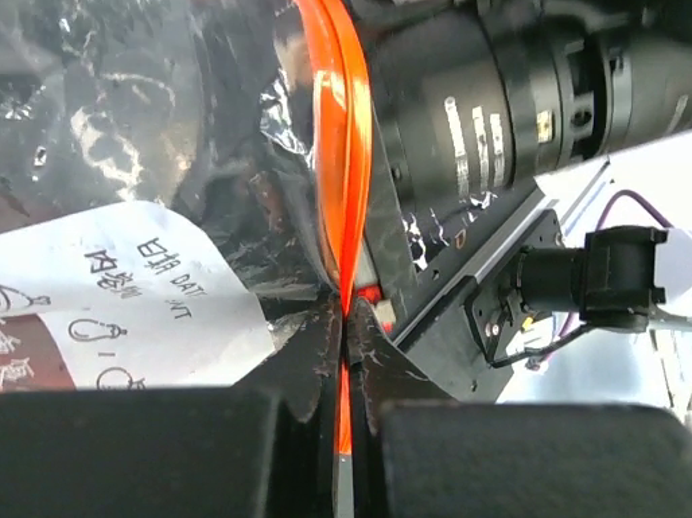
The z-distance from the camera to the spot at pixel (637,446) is 35 mm.
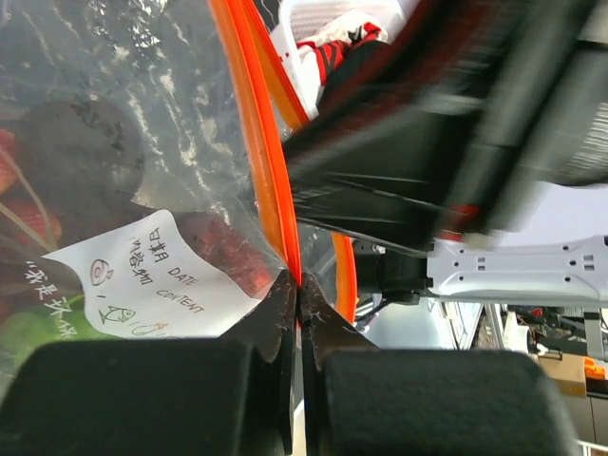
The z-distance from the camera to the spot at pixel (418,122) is 120 mm.
